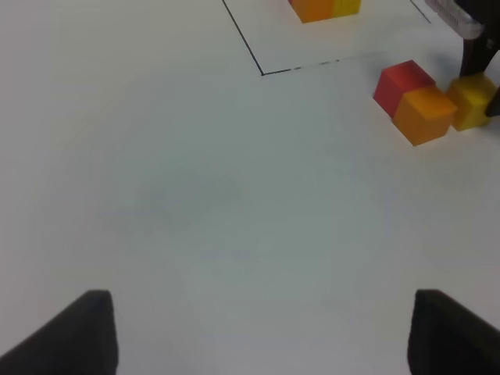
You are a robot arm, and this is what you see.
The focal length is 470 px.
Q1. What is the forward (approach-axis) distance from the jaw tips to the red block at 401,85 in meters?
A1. 0.374

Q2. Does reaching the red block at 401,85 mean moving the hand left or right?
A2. right

